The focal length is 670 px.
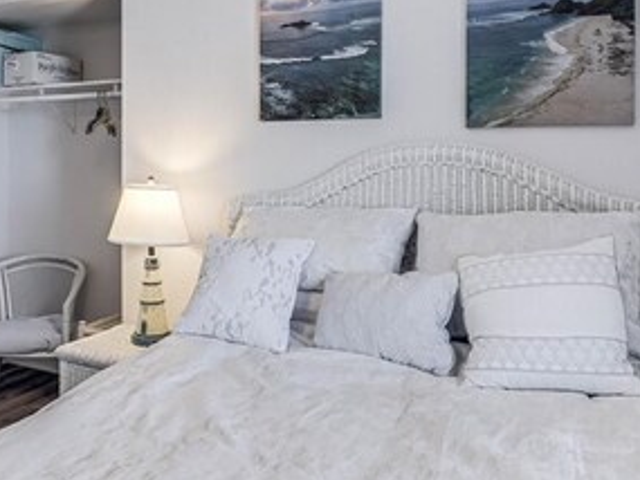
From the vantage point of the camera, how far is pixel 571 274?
1.93 meters

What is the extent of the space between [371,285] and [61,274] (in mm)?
2641

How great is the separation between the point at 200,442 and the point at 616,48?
179 centimetres

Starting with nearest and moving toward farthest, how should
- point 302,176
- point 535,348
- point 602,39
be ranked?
point 535,348, point 602,39, point 302,176

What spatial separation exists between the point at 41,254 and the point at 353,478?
3310 mm

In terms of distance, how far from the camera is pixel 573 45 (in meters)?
2.31

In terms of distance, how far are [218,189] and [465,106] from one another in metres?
1.05

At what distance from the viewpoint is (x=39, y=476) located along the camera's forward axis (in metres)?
1.21

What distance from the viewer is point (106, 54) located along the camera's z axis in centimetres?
378

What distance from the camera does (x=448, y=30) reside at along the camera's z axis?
96.6 inches

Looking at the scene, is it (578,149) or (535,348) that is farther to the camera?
(578,149)

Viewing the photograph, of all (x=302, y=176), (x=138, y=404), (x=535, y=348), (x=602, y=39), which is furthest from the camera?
(x=302, y=176)

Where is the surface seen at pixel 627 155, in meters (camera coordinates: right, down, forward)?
(0.95, -0.28, 2.32)

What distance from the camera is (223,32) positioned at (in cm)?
275

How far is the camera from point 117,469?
1269 mm

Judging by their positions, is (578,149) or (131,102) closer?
(578,149)

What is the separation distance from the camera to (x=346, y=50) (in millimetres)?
2579

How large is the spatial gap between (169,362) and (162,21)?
1.66 meters

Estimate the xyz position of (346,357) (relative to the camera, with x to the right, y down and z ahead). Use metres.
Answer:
(0.06, 0.33, 2.01)

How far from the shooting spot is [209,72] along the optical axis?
2.79 m

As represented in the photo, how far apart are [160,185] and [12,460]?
173 cm

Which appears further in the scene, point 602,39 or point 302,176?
point 302,176

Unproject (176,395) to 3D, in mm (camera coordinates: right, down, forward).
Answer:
(-366, 385, 1660)
